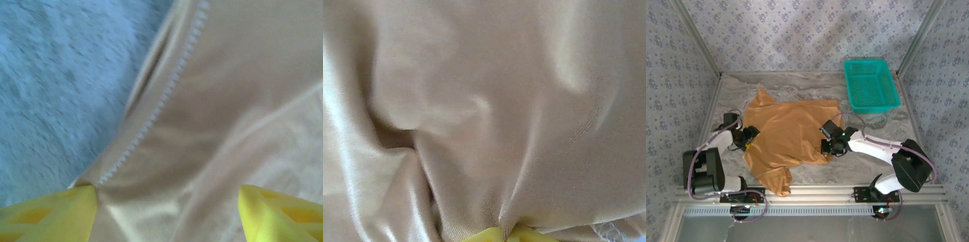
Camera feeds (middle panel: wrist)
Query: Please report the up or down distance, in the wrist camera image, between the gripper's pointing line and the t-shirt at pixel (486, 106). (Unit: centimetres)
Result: 3.6 centimetres up
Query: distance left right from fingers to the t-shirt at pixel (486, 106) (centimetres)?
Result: 0.7 centimetres left
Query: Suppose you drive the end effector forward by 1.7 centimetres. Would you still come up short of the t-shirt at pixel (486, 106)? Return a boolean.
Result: true
